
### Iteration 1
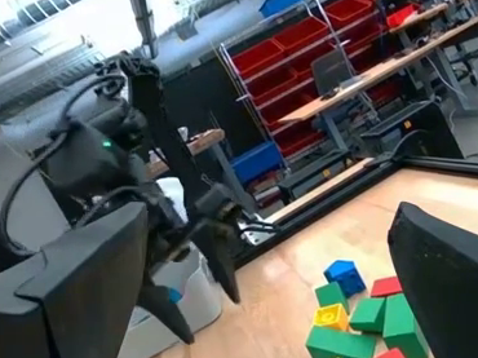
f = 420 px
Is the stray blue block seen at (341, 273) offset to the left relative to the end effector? Nope

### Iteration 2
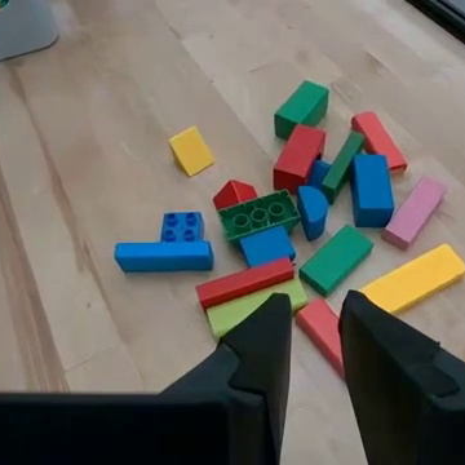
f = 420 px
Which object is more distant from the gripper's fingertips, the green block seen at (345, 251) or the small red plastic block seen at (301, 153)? small red plastic block
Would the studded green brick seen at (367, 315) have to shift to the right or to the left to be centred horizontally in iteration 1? left

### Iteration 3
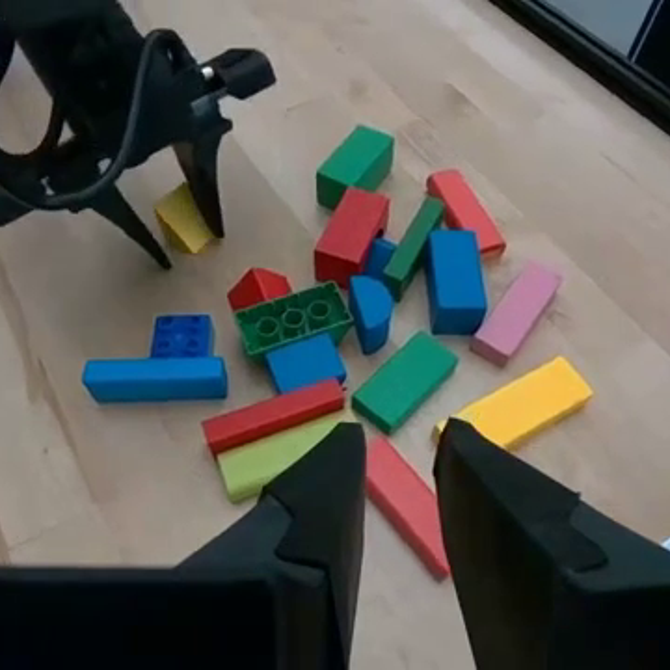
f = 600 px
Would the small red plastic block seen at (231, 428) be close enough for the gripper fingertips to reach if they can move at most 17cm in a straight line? Nope
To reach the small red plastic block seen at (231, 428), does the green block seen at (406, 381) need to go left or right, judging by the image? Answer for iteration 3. left
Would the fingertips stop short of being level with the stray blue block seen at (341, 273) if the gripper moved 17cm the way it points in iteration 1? Yep
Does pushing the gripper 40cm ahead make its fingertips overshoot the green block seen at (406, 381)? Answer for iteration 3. Yep
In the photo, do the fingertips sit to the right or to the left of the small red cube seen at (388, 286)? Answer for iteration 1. left
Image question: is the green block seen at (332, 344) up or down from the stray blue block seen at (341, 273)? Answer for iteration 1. down
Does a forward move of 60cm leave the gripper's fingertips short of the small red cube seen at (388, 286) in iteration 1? Nope
